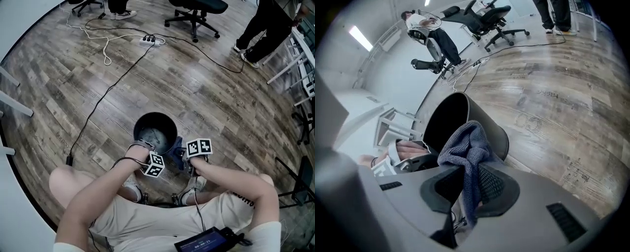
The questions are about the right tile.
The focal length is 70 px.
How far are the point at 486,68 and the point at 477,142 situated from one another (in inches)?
33.55

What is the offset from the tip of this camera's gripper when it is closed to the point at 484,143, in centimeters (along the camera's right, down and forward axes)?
(2.6, -2.6, 0.2)

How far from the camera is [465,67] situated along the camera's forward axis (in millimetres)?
1114

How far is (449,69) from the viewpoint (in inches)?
76.17

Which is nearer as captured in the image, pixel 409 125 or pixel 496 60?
pixel 496 60

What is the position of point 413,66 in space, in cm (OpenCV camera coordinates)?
(-150.8, -153.2, 133.9)

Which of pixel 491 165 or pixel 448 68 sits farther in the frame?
pixel 448 68

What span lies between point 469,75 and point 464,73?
0.687ft

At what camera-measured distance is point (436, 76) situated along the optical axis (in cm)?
282.3

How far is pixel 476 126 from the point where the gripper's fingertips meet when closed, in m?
0.054

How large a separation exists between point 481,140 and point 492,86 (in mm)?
500

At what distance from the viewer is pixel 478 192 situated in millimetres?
89

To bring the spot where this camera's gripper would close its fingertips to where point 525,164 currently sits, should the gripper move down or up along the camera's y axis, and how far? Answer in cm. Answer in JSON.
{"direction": "down", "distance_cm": 8.9}

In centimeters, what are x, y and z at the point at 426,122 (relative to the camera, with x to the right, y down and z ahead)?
(-87.2, -7.0, 131.6)

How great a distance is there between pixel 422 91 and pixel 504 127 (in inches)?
144.23

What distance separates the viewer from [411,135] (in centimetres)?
176.8

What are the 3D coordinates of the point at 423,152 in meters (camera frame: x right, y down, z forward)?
(-0.115, 0.064, 0.153)

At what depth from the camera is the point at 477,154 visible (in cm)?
9.9

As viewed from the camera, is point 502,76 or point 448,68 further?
point 448,68

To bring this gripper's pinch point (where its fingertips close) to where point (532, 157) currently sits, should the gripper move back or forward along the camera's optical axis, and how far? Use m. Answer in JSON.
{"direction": "forward", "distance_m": 0.105}

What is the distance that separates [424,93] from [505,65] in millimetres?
3463

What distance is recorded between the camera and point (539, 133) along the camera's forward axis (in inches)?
8.86

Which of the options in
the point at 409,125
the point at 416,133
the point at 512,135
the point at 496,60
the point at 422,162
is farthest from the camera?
the point at 409,125

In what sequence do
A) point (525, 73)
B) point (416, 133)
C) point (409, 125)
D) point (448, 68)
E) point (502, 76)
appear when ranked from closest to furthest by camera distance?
point (525, 73) < point (502, 76) < point (416, 133) < point (448, 68) < point (409, 125)

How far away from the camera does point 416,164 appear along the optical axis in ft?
0.433

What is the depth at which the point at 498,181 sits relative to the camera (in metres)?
0.059

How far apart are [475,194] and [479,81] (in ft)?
2.482
